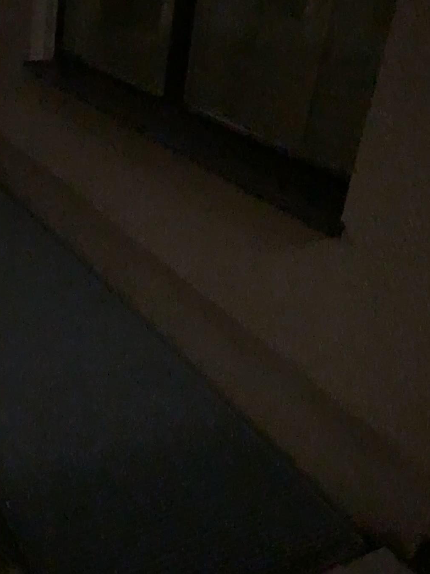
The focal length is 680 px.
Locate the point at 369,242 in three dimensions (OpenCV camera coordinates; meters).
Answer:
(0.44, -0.12, 1.93)

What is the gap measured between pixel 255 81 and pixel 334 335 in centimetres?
148

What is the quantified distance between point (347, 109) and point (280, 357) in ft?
3.54

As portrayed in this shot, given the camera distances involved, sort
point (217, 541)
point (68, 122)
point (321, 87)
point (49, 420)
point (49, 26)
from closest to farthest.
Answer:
1. point (217, 541)
2. point (49, 420)
3. point (321, 87)
4. point (68, 122)
5. point (49, 26)

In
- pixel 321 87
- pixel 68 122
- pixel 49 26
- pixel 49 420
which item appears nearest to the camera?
pixel 49 420

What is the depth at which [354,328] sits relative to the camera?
2009 millimetres

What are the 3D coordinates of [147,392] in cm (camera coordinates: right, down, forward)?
(-25, 39, 250)

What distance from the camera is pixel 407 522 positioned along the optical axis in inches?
74.9

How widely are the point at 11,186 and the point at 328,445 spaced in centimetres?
290

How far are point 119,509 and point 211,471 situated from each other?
0.35m

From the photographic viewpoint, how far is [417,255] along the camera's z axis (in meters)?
1.79

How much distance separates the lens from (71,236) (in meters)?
3.59

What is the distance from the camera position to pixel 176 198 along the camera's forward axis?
8.98 feet

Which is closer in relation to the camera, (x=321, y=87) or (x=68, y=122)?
(x=321, y=87)

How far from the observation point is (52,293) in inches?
121

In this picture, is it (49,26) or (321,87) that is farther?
(49,26)

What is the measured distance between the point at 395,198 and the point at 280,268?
53 cm

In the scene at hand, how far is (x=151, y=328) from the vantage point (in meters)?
2.94

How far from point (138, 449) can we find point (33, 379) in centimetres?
51

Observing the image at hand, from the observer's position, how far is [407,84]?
175 cm

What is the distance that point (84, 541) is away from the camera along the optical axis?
180cm

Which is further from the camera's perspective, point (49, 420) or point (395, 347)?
point (49, 420)

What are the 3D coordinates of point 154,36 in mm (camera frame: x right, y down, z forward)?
(-346, -1423, 3850)
